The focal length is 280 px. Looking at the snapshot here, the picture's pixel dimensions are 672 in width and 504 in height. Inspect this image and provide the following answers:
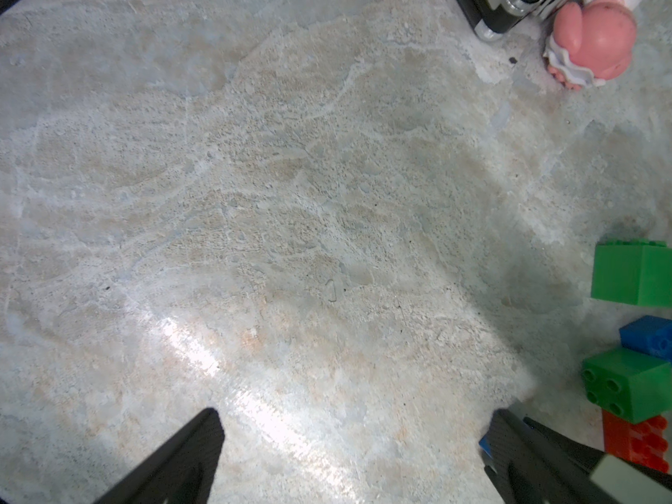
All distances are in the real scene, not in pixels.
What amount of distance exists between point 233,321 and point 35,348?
97 millimetres

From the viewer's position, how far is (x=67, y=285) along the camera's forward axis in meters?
0.156

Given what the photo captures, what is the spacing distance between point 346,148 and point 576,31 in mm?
158

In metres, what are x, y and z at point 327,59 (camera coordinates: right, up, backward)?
(-0.004, 0.108, -0.171)

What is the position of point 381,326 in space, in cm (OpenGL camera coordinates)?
(3.0, -4.6, -18.0)

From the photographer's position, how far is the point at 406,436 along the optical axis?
0.184 meters

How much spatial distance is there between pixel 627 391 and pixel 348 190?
22.6 centimetres

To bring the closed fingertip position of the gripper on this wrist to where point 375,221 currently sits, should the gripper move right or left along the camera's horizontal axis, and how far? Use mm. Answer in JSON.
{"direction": "right", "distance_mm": 19}

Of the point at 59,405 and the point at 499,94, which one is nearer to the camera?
the point at 59,405

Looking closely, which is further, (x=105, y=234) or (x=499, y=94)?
(x=499, y=94)

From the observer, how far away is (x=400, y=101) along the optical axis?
17.9 cm

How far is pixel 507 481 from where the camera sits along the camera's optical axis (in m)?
0.081

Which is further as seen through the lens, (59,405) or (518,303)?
(518,303)

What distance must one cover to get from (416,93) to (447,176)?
0.175 ft

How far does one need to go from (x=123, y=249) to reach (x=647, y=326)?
1.179 feet

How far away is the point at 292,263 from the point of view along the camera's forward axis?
17.2 centimetres

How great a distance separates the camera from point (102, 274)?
15.8 cm

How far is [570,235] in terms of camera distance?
20.0cm

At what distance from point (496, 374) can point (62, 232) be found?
0.898 feet

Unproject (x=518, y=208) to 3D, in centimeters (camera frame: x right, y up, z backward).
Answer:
(13.0, 2.9, -19.3)

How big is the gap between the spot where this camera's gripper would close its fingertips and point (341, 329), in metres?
0.083

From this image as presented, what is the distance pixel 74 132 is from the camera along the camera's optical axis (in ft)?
0.511

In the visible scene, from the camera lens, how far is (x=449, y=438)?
189 mm

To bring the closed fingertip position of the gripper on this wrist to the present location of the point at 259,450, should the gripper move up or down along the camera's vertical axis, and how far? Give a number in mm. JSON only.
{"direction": "down", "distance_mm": 59}

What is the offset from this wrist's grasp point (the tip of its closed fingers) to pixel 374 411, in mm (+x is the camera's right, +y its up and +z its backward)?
(19, -45, -87)
